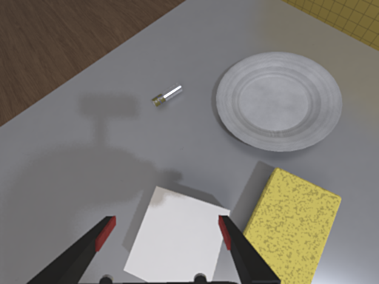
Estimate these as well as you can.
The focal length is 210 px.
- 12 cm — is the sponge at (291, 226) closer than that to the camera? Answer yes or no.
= no
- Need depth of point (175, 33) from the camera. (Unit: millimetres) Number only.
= 399
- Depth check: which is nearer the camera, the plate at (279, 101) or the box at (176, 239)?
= box
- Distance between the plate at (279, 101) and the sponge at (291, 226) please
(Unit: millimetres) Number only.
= 170
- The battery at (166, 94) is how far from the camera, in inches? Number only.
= 12.9
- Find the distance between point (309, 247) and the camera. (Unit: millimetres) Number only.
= 202
